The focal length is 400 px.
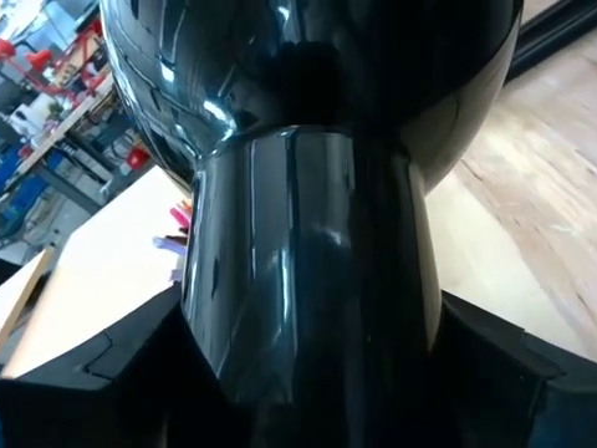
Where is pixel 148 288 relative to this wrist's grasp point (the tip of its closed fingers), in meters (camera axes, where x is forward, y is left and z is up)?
(0.782, 0.344, -0.126)

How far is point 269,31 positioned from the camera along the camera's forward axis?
0.232ft

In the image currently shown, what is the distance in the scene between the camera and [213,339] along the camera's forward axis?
7.3 cm

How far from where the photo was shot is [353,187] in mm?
75

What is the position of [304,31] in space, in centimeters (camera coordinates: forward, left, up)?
(7.0, -0.1, 3.3)

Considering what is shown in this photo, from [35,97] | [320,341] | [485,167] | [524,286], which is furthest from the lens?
[35,97]

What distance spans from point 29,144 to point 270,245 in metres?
3.826

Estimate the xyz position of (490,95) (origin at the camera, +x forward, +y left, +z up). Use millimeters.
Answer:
(87, -40, 27)

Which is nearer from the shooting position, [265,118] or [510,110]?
[265,118]

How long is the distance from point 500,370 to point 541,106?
0.546 meters

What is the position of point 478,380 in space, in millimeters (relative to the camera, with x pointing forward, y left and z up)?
(76, -33, -29)

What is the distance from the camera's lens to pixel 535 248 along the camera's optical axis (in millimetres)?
407

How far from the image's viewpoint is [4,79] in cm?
296.1

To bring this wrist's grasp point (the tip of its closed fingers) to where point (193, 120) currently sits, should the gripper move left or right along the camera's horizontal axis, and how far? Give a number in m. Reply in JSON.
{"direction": "left", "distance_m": 0.022}

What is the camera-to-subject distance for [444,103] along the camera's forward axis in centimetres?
8.0

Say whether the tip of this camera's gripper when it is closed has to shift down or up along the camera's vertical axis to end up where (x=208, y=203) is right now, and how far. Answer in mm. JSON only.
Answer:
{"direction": "up", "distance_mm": 24}

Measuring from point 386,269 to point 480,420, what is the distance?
0.033 metres

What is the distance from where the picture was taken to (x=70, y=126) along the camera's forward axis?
2960 millimetres

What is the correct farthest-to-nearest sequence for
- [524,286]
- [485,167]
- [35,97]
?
[35,97], [485,167], [524,286]

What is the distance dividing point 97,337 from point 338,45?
6.6 cm

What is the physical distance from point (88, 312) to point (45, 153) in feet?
8.506

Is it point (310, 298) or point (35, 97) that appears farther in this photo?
point (35, 97)

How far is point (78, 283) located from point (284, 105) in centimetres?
139.5

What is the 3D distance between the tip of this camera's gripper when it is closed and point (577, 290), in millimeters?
346

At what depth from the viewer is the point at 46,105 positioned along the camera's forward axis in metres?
3.071

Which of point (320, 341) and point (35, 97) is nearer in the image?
point (320, 341)

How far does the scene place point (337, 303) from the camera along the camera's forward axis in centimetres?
7.0
